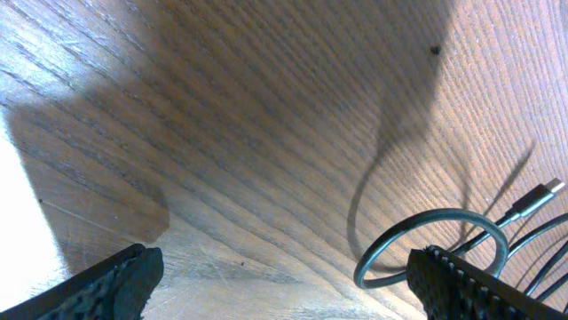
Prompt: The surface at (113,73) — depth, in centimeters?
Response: 8.1cm

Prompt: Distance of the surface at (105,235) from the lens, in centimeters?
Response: 9.8cm

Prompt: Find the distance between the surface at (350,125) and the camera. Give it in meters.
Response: 0.119m

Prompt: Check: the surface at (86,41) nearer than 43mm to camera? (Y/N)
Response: N

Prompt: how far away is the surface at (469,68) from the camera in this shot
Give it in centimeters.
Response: 13.2cm

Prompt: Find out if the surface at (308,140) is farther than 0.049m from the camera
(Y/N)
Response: Y

